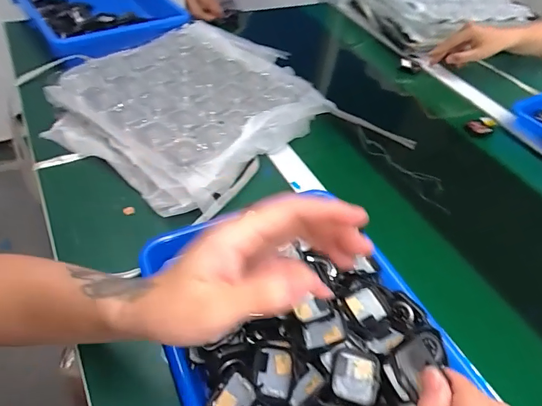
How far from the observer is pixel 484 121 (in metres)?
0.681

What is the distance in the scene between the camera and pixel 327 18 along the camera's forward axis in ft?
3.337

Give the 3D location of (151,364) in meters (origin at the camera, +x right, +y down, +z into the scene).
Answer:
(-0.117, 0.158, 0.385)

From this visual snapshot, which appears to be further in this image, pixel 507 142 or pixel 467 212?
pixel 467 212

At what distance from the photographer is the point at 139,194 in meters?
0.507

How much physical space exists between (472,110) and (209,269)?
0.797 m

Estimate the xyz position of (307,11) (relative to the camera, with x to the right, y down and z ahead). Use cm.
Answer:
(9.5, -49.8, 102.3)

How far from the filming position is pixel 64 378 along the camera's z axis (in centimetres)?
93.4

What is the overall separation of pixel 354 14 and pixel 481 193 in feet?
1.827

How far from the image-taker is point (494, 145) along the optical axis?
68.0 cm

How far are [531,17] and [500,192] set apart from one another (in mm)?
420

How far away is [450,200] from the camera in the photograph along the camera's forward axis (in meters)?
0.786

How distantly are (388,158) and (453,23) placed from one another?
1.367 feet

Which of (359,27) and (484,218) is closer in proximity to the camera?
(484,218)

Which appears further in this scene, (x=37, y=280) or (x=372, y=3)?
(x=372, y=3)

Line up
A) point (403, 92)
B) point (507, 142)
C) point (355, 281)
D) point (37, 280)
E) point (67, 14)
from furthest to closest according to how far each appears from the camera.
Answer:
point (403, 92), point (67, 14), point (507, 142), point (355, 281), point (37, 280)

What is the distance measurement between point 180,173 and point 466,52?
0.624 metres

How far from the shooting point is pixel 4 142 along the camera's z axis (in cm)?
135.8

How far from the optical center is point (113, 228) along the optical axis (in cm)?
49.7

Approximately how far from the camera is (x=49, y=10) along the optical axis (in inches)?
31.59

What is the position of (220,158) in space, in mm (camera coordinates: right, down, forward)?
(-62, -55, 485)

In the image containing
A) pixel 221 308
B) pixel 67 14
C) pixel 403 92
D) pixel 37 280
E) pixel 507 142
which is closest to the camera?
pixel 221 308

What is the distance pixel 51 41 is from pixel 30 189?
3.126 feet
